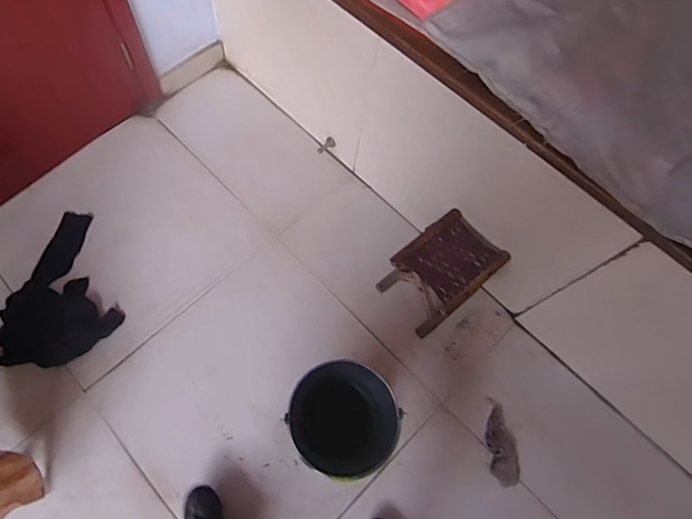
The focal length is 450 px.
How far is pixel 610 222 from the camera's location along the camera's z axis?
1.05 m

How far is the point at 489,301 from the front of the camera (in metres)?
1.60

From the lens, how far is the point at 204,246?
1.54 meters

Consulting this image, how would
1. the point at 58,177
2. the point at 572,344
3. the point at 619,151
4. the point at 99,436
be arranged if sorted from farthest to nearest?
1. the point at 58,177
2. the point at 572,344
3. the point at 99,436
4. the point at 619,151

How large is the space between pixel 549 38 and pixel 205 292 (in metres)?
1.19

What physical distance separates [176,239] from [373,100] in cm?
81.2

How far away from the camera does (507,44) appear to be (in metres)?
1.06

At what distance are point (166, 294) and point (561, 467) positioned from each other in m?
1.34

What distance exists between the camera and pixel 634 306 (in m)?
1.16

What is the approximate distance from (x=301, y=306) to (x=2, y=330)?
3.119 ft

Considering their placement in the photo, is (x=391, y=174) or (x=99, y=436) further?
(x=391, y=174)

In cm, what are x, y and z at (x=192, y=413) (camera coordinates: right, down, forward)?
(-47.1, 47.2, 135.0)

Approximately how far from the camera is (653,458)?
1.43 metres

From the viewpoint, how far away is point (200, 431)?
1336 mm

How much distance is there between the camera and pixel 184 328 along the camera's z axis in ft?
4.70

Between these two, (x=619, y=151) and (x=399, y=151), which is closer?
(x=619, y=151)

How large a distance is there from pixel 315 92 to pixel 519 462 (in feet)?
4.51

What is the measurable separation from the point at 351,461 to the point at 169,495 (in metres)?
0.56

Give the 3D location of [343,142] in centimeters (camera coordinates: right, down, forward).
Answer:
(-1.3, -43.2, 166.9)

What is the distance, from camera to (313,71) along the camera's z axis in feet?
4.92

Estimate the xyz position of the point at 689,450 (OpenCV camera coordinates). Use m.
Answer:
(0.950, 0.532, 1.333)

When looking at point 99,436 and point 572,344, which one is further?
point 572,344

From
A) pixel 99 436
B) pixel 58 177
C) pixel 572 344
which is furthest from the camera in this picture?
pixel 58 177
